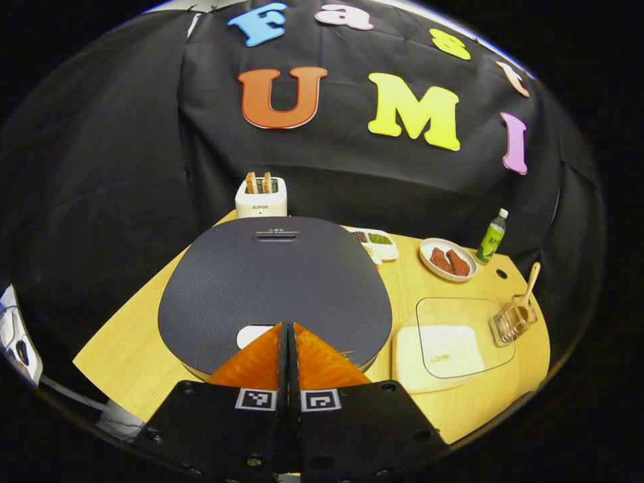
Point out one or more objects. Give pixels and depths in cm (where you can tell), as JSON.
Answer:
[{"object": "white toaster", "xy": [261, 194], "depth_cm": 47.6}, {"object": "white button", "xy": [251, 334]}, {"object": "divided snack dish", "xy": [376, 242], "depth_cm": 60.0}]

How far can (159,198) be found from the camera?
24.46 inches

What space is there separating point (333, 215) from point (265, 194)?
324mm

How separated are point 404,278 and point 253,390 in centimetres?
48.6

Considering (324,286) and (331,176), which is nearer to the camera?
(324,286)

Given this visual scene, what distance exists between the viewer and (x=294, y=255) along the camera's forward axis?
0.223 metres

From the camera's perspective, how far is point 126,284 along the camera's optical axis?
1.811 feet

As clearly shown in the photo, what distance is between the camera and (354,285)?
198 mm

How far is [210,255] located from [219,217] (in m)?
0.707

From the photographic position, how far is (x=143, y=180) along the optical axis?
0.527m

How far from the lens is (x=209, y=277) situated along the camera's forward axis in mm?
184

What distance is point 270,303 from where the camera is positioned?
0.172 metres

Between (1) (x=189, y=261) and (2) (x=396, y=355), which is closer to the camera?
(1) (x=189, y=261)

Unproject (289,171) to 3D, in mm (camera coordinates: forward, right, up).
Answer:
(679, -104, 268)

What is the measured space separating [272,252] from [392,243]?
457 mm

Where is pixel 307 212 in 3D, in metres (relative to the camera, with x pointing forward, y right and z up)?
(0.756, -0.050, 0.115)

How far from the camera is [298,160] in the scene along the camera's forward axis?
2.156 ft

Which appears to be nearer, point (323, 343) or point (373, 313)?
point (323, 343)
